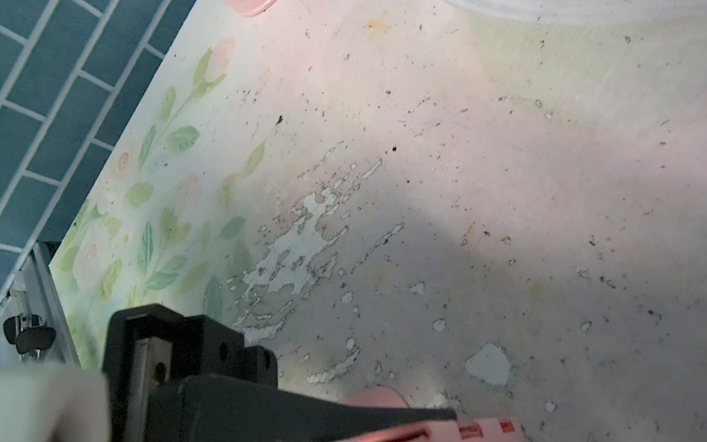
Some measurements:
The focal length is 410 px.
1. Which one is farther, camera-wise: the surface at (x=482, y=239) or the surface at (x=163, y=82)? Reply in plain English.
I think the surface at (x=163, y=82).
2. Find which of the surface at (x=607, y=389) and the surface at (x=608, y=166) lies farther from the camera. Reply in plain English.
the surface at (x=608, y=166)
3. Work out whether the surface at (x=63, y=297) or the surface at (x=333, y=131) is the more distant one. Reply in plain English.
The surface at (x=63, y=297) is further away.
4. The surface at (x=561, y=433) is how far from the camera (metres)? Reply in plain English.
0.157 m, roughly.
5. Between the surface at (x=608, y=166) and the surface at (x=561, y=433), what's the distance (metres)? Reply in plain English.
~0.113 m
